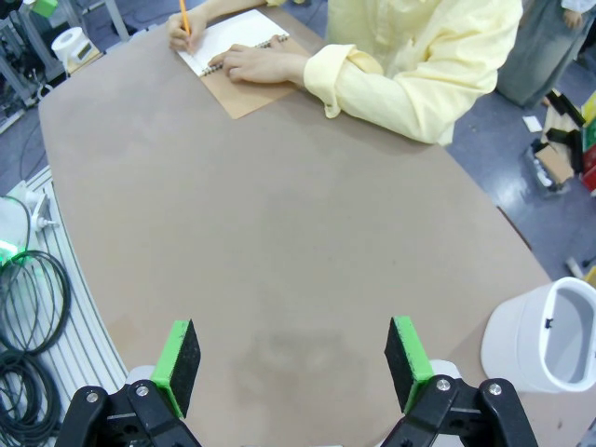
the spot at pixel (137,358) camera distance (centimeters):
39.9
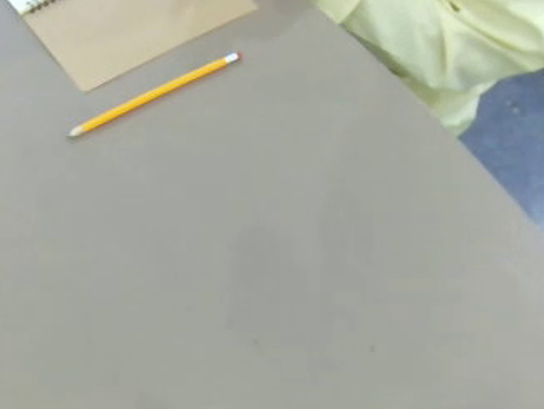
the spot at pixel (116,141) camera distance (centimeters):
51.9
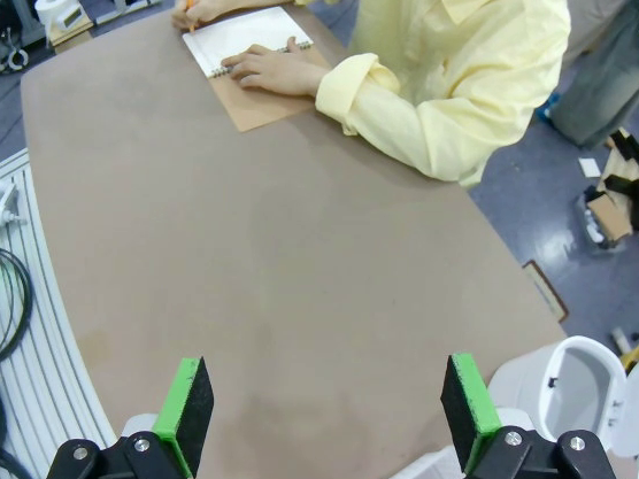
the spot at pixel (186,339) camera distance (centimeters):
48.1
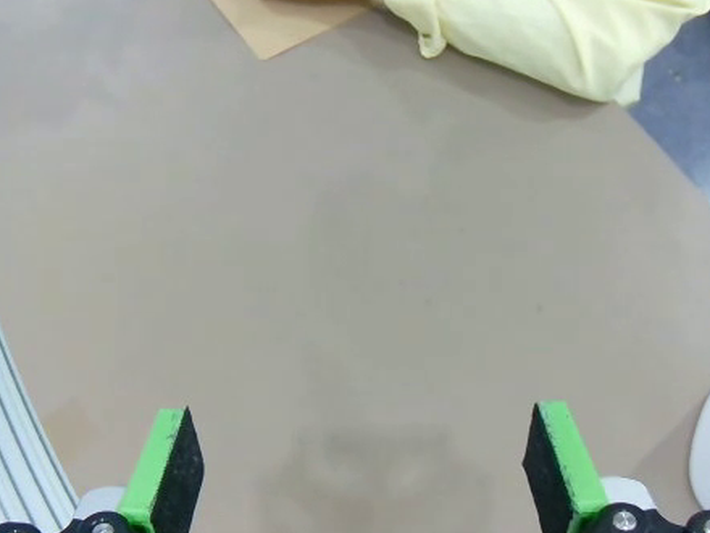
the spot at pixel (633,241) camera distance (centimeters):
46.9
